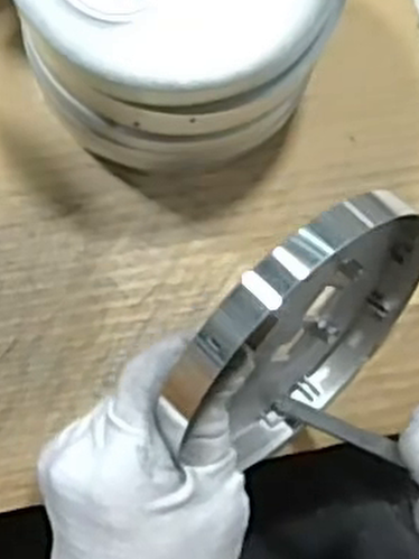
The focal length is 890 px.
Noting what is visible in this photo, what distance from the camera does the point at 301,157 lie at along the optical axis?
439mm

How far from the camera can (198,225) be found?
0.428 metres

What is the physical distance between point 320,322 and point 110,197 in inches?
4.59

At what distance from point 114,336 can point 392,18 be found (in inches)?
8.51

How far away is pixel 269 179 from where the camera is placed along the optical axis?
1.433 ft

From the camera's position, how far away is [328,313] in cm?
39.6

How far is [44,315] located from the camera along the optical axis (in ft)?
1.374

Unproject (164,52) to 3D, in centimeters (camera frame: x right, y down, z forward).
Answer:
(-1.7, -8.7, 33.0)

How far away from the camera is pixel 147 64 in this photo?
12.97 inches

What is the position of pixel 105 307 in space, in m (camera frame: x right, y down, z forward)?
(-0.049, 0.013, 0.420)

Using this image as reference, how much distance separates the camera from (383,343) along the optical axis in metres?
0.426

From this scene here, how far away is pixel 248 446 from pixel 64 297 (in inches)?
4.23

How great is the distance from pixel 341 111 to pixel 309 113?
0.016 m

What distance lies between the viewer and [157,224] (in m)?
0.429

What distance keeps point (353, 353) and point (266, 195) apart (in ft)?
0.278

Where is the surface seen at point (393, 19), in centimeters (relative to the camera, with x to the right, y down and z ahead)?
(9.6, -13.5, 45.3)

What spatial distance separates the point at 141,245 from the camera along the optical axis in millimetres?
427

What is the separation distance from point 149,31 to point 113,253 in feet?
0.421
